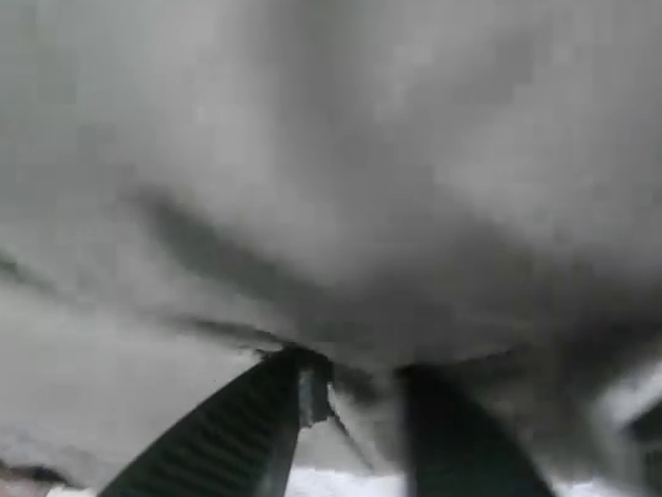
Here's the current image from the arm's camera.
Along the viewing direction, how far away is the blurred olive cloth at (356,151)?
84 mm or so.
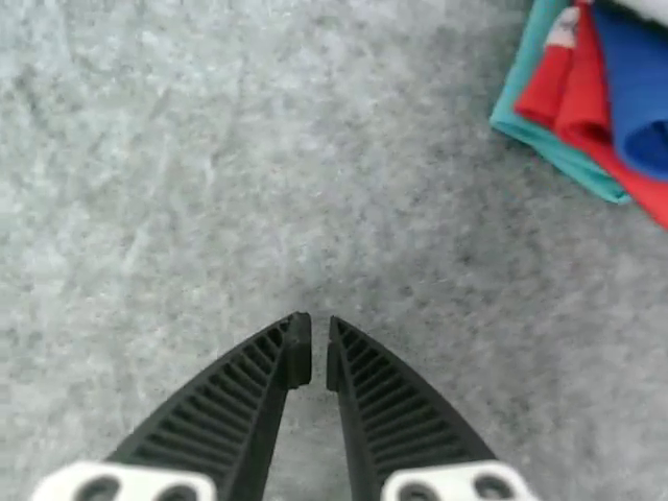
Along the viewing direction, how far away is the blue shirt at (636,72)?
95 mm or so.
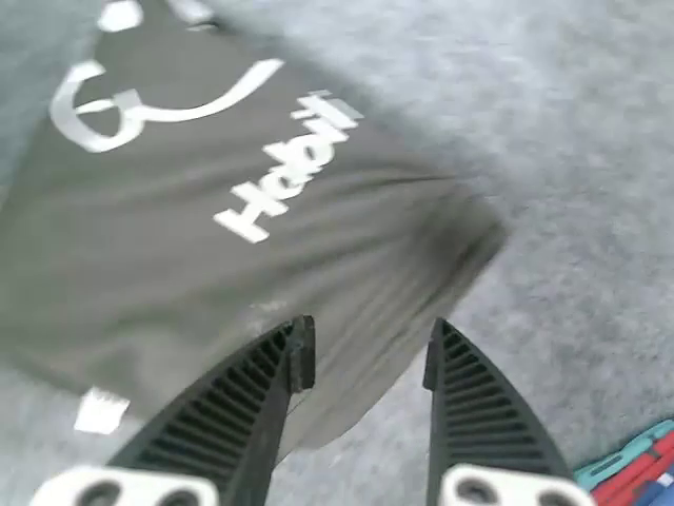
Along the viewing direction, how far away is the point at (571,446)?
244 mm or so.
